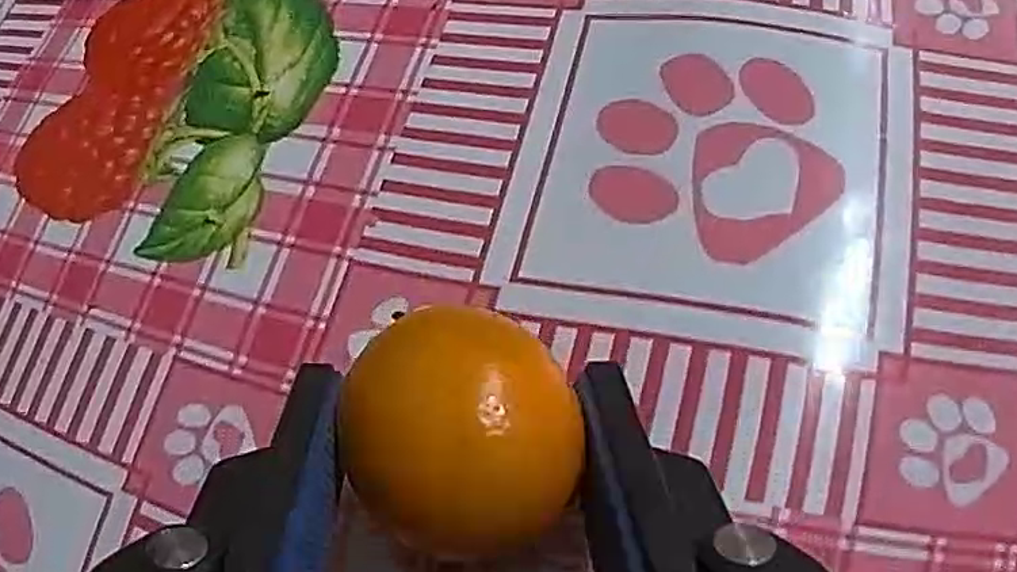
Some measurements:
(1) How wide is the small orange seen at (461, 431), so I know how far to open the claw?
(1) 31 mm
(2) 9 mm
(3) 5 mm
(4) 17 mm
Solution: (1)
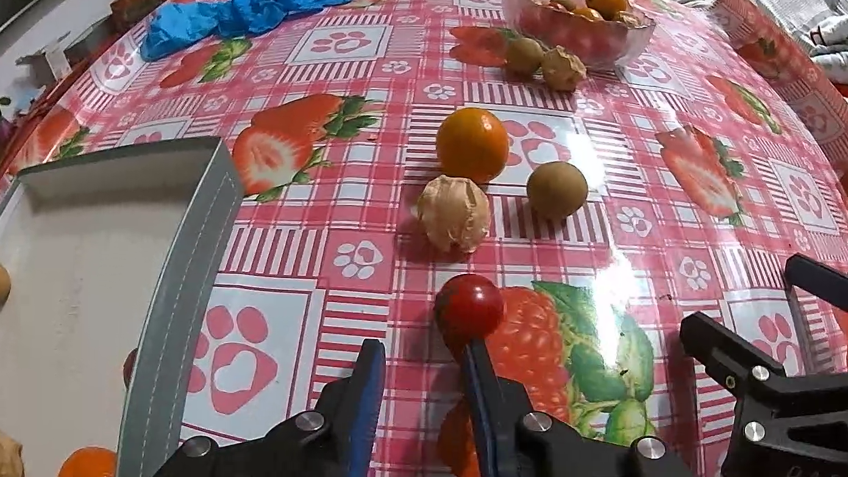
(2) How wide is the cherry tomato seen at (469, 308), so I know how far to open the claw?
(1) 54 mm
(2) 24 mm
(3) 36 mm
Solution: (2)
